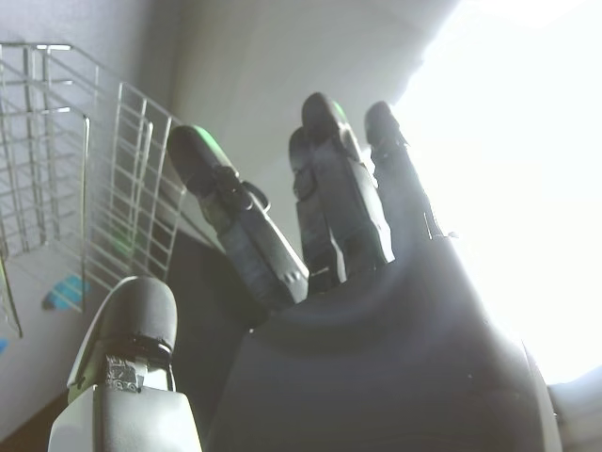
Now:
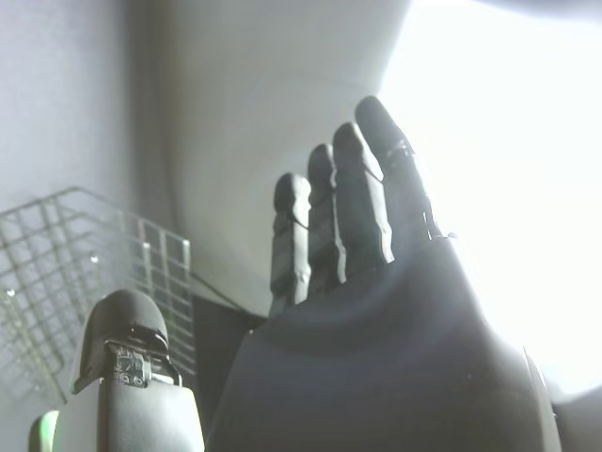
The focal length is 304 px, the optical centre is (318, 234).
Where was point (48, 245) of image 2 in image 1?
[22, 103]
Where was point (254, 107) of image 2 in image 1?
[292, 21]
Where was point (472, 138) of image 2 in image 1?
[506, 118]
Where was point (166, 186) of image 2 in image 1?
[167, 86]
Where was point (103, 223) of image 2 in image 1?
[91, 102]
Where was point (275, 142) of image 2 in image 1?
[303, 68]
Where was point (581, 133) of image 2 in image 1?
out of view
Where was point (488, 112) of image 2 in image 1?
[530, 94]
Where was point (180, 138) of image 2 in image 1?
[197, 35]
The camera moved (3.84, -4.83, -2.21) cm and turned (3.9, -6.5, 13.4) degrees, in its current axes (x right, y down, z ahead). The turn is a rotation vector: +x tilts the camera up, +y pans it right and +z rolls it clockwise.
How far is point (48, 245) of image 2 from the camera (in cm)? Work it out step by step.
Match in image 1: (22, 103)
Lens distortion: too large to triangulate
Estimated depth ≈ 31.7 cm
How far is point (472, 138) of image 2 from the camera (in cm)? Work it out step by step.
Match in image 1: (506, 118)
Lens distortion: small
Corrected for the turn = (506, 118) rotated by (-3.9, 6.5, -13.4) degrees = (518, 87)
Parallax in y = 87 - 138 = -51 px
Pixels from centre = 87 - 234 = -147 px
Depth = (focal length × move down - pixels from centre × move ahead) / parallax = (304 × (-4.83) - (-147) × (-2.21)) / (-51) = (-1468.32 - 324.87) / (-51) = -1793.19 / (-51) = 35.2 cm
